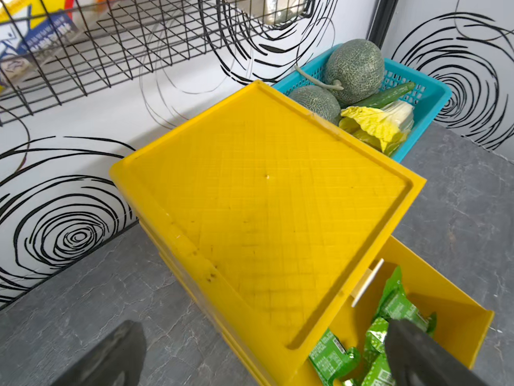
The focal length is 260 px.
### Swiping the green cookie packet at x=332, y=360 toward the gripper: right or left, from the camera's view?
Left

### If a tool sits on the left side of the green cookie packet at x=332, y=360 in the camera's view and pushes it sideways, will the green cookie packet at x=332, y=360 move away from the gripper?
Yes

